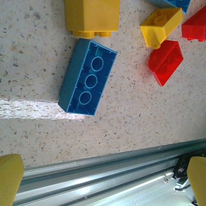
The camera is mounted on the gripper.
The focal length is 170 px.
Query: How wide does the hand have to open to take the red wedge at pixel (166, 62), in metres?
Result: approximately 0.050 m
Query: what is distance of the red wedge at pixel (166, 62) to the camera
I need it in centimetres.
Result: approximately 20.2 cm
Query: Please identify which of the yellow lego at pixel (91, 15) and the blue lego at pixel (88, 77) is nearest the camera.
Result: the yellow lego
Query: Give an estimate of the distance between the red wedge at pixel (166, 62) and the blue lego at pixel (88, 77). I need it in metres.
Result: approximately 0.107 m
